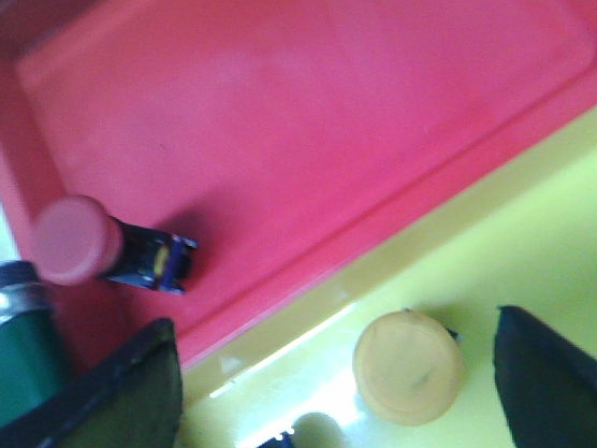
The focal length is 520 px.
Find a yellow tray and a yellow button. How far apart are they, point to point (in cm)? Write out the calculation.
Yellow tray: pixel (567, 234), depth ≈ 24.9 cm
Yellow button: pixel (407, 358), depth ≈ 18.3 cm
Difference across the image ≈ 9.3 cm
Depth difference = 24.9 − 18.3 = 6.6 cm
Distance = √(difference across the image² + depth difference²) = √(9.3² + 6.6²) = 11.4 cm
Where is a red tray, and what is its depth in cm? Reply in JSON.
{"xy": [276, 114], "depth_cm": 30.1}
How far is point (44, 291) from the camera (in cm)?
24.7
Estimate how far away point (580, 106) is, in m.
0.229
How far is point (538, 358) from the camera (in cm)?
9.3
